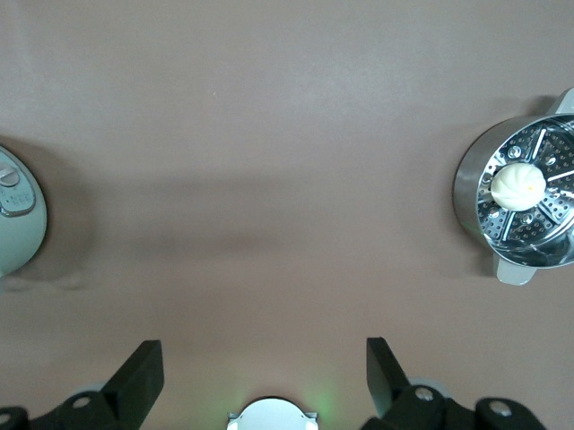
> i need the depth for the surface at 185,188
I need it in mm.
601 mm
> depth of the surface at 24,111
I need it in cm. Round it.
57 cm
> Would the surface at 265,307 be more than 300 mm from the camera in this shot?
yes
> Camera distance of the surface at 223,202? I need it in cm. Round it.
61 cm
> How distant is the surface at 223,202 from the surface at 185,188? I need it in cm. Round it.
7 cm
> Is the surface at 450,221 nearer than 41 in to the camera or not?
yes
